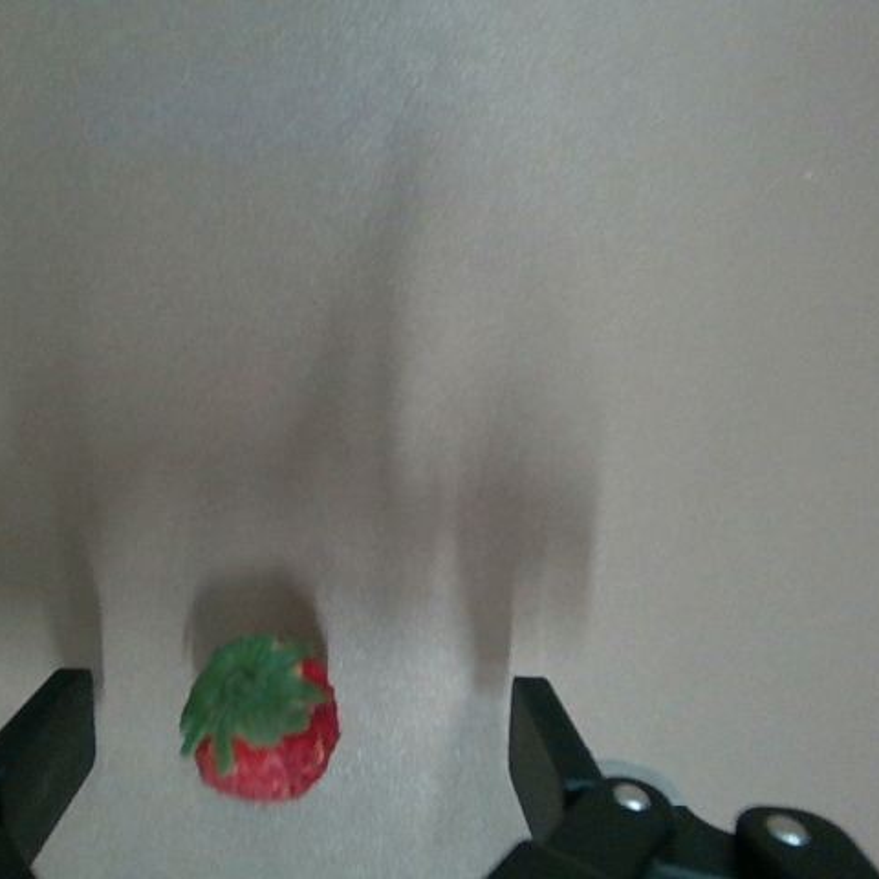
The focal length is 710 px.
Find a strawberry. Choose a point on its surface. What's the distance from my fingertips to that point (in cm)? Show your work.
Where the fingertips would meet: pixel (303, 715), depth ≈ 16.4 cm
Strawberry: pixel (259, 722), depth ≈ 13.4 cm
Forward = object depth − fingertip depth = 13.4 − 16.4 = -3.0 cm
Right of the fingertips ≈ -0.7 cm
Down from the fingertips ≈ -1.0 cm
Total distance = √(forward² + right² + down²) = √((-3.0)² + (-0.7)² + (-1.0)²) = 3.2 cm
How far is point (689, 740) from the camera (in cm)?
16.1
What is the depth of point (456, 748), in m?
0.158
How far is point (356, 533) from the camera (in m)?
0.151
